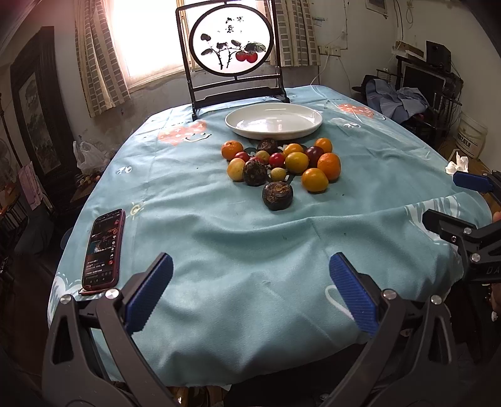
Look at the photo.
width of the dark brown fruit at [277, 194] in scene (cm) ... 4.4
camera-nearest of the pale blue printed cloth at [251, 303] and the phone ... pale blue printed cloth
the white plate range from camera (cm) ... 51.8
